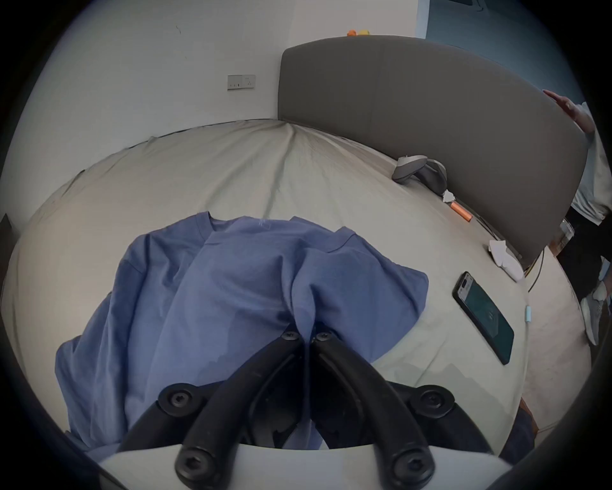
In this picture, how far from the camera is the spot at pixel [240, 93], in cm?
Approximately 77 cm.

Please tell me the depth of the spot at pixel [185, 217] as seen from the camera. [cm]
Approximately 23 cm.

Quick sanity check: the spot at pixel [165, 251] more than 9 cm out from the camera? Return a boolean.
True

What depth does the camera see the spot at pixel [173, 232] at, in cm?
Approximately 19 cm.

